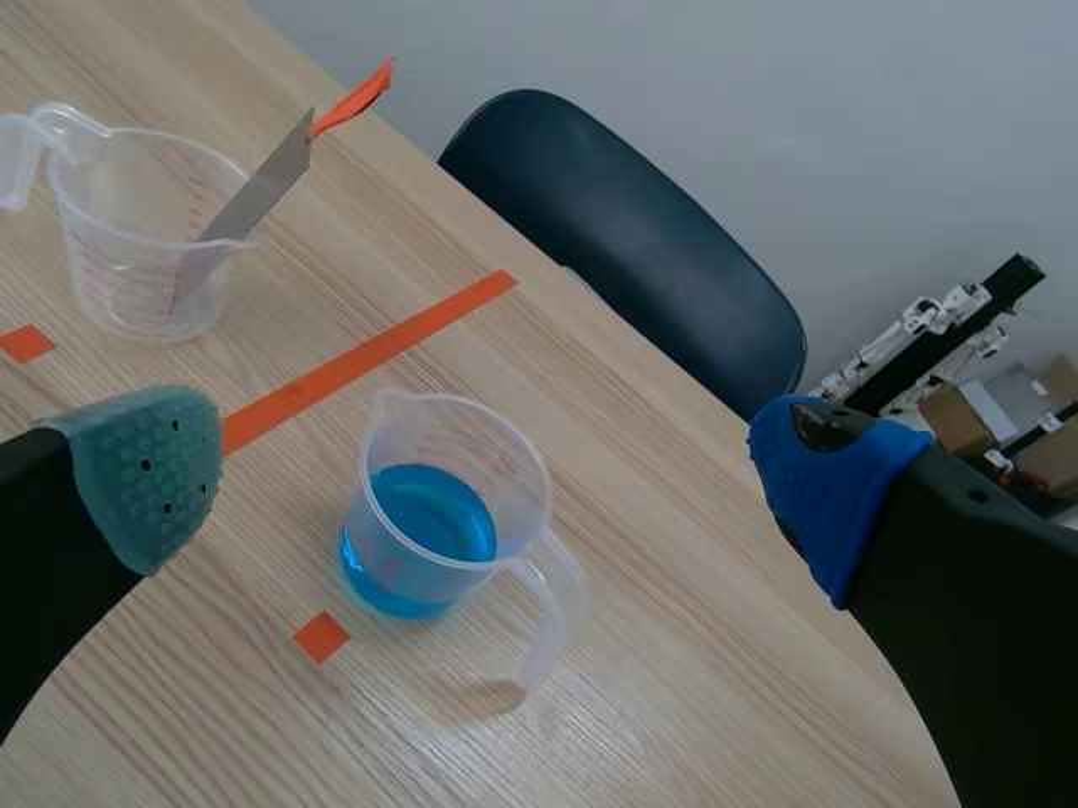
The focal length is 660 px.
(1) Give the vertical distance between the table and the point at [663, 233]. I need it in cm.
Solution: 4.1 centimeters
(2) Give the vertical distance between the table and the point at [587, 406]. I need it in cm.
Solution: 0.0 centimeters
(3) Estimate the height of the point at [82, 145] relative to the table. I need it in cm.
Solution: 8.0 centimeters
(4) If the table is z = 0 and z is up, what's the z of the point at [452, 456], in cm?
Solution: 5.1 centimeters
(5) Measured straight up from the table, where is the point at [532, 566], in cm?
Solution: 7.9 centimeters
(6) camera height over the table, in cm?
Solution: 32.6 centimeters
